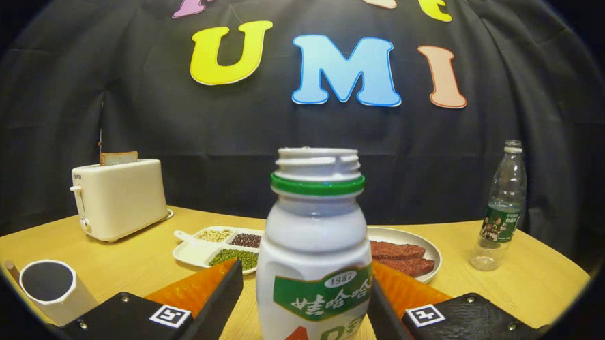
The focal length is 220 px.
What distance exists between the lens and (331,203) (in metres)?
0.086

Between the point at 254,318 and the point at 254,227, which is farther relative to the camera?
the point at 254,227

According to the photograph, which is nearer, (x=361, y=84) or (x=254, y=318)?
(x=254, y=318)

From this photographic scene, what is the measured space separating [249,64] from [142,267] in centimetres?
70.0

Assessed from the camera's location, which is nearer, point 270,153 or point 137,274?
point 137,274

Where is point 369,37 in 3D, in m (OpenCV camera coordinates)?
(0.231, -0.528, 0.621)

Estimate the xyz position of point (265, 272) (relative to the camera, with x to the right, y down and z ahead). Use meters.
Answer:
(-0.017, 0.053, 0.090)

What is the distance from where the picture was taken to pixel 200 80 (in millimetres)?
661

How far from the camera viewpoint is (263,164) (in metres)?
0.659

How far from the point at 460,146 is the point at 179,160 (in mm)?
958

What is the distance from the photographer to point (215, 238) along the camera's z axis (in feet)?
1.206

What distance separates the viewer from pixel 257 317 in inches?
6.62

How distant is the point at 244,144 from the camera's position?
2.162ft

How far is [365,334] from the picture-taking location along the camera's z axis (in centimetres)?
15.1

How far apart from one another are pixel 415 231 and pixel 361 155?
0.308m

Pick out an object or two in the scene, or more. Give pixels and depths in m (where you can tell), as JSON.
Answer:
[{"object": "white cup", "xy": [50, 285]}, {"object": "cream toaster", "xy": [118, 198], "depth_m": 0.320}, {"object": "clear water bottle", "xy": [500, 208]}, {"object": "white juice bottle", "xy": [314, 261], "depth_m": 0.082}]

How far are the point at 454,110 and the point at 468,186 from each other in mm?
309

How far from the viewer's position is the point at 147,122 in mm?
688
